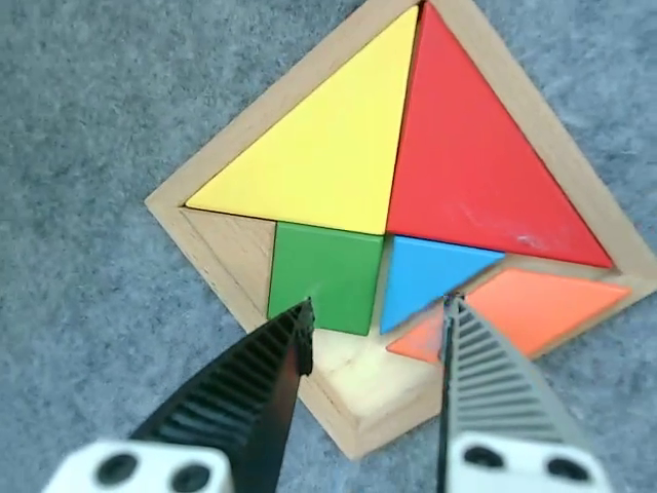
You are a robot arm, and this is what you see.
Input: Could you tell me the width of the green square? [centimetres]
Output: Looks like 3.5 cm.
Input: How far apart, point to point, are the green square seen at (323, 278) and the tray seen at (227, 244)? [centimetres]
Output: Just about 3.5 cm.
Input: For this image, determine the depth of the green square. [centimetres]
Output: Estimated at 15.3 cm.
